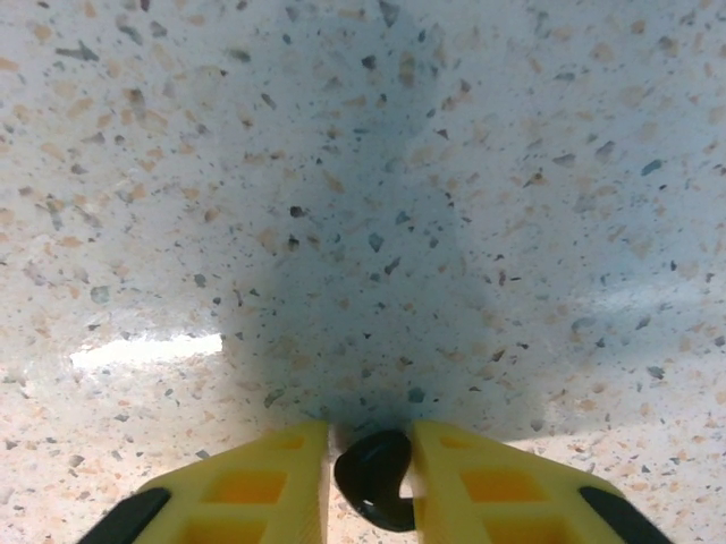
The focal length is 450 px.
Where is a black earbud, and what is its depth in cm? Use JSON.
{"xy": [380, 477], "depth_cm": 9.0}
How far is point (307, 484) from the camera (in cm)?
6.5
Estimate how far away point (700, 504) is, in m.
0.107
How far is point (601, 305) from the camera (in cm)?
8.4
